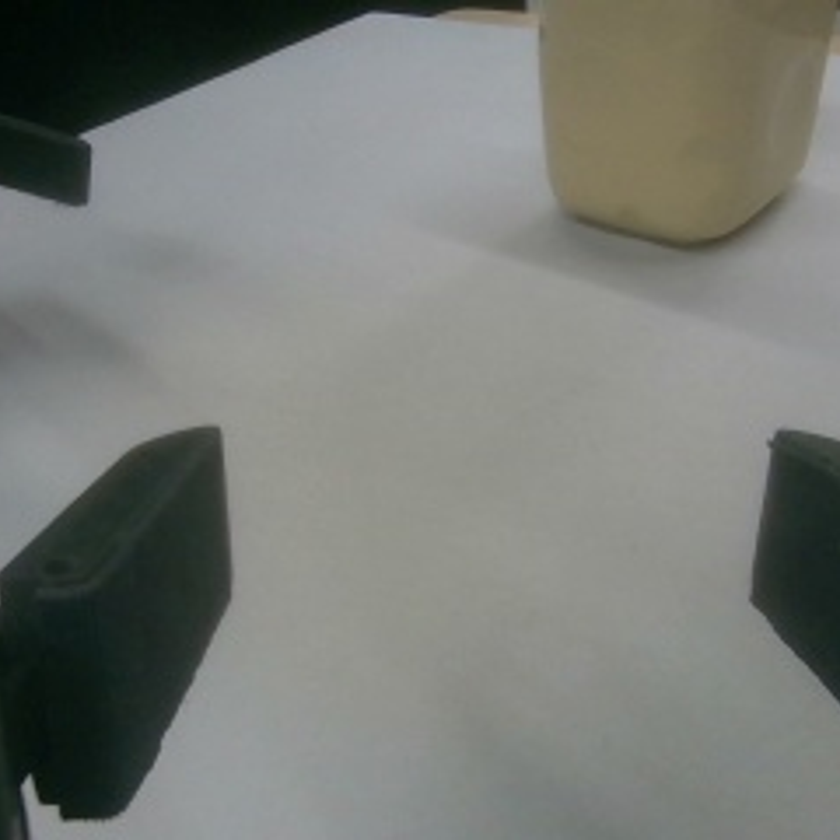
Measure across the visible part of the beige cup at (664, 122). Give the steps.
True span ≈ 9.8 cm
Opposite edges: (544, 122), (813, 122)
Span in pixels = 813 − 544 = 269 px
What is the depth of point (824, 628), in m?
0.087
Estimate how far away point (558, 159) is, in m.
0.296
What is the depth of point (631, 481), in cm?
20.4
